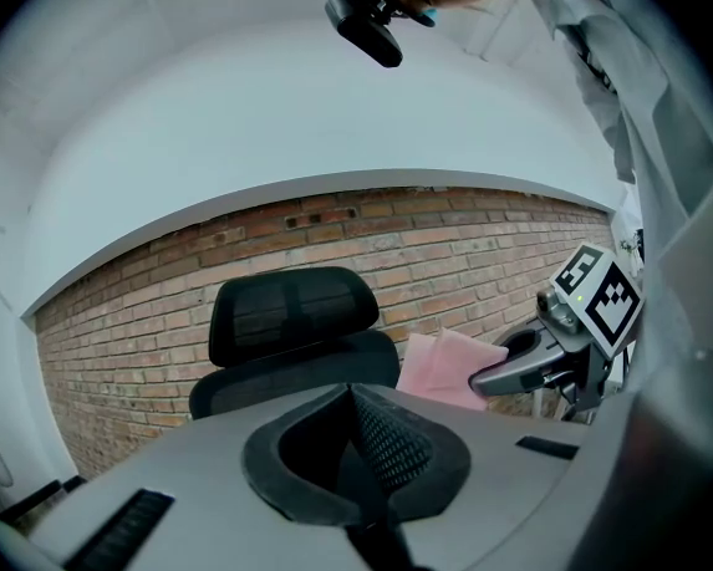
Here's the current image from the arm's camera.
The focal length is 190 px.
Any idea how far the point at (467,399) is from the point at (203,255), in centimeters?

76.1 cm

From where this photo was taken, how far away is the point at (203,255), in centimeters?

51.6 cm

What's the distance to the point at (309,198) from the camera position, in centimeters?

59.6 cm

